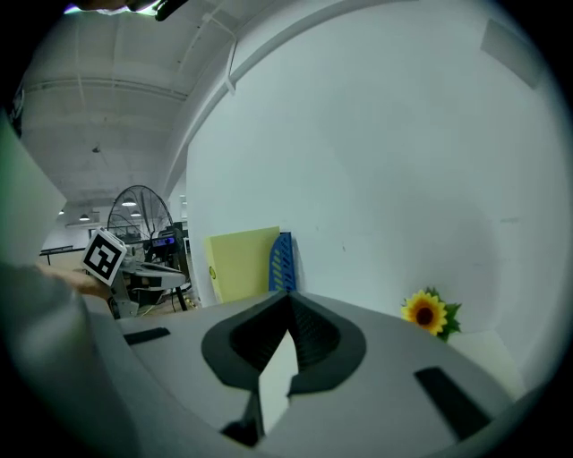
Input: Which is at a greater distance from the camera, pixel (x=257, y=148) or pixel (x=175, y=165)? Reply in plain English.
Output: Of pixel (x=257, y=148) and pixel (x=175, y=165), the more remote from the camera is pixel (x=175, y=165).
Input: Determine whether pixel (x=253, y=216) is located at a distance greater than 33 centimetres from the camera. True or false?
Output: True.
Input: Measure pixel (x=200, y=282) to pixel (x=192, y=220), straight line. Give it in cm. Reply in plain English.
Output: Measured in 3D, the distance from pixel (x=200, y=282) to pixel (x=192, y=220) is 62.4 centimetres.
Input: What's the camera's distance to pixel (x=297, y=108) in cm? Reply in plain English.
Output: Looking through the camera, pixel (x=297, y=108) is about 40.1 centimetres away.
Input: Pixel (x=192, y=220) vs pixel (x=236, y=222): is the first one nearer the camera? True or false?
Output: False.
